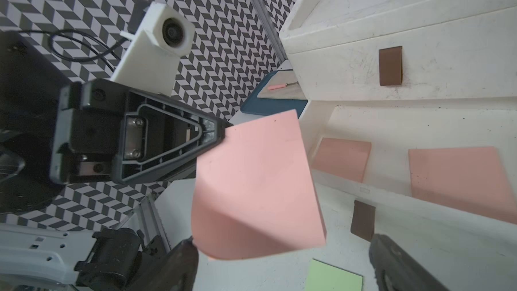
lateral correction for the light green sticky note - right
